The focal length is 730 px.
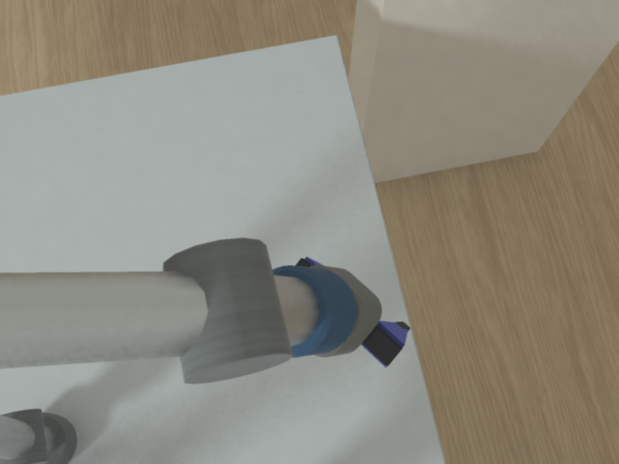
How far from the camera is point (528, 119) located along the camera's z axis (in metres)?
1.617

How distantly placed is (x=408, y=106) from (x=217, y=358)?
117.2 cm

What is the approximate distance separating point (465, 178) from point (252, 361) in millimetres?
1545

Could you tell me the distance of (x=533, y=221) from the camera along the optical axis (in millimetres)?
1772

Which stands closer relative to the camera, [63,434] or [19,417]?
[19,417]

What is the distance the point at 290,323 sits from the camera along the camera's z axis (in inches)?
14.76

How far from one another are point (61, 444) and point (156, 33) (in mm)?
1340

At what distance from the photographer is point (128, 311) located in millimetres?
310

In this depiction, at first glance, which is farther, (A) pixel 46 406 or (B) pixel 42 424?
(A) pixel 46 406

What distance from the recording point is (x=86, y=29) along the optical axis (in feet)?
6.350

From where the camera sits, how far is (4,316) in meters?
0.286

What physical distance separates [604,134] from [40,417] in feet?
5.075

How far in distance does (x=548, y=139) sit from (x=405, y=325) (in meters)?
1.421

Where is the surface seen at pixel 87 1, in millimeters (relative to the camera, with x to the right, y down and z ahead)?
(-601, -622, 1962)

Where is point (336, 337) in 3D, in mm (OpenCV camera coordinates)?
(16, 62, 428)

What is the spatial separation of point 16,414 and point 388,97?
0.880 metres

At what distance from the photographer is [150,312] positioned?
1.030 ft

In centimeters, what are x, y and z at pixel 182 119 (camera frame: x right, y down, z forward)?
(-17.6, -15.7, 101.2)

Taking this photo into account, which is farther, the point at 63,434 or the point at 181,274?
the point at 63,434

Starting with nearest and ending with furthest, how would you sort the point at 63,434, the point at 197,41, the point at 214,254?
the point at 214,254, the point at 63,434, the point at 197,41

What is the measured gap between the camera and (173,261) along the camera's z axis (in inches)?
13.40

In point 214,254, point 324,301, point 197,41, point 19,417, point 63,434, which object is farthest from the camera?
point 197,41

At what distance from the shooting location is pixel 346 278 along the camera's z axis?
18.54 inches
